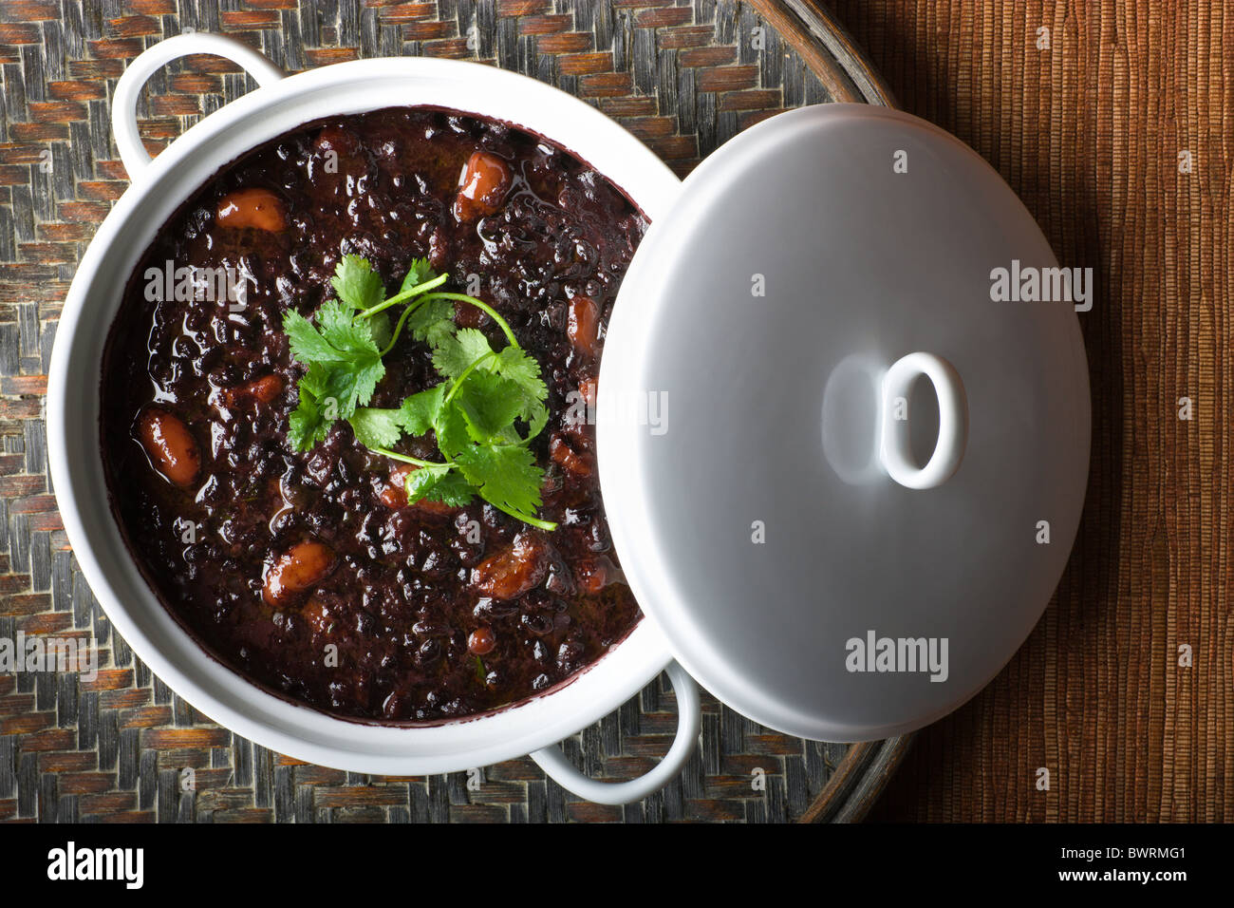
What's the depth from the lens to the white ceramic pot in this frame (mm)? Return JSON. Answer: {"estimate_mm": 335}
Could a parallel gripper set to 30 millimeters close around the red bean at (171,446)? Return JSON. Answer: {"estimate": true}
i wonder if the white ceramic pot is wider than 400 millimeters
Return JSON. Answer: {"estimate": false}
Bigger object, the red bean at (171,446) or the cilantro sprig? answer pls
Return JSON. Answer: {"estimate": "cilantro sprig"}
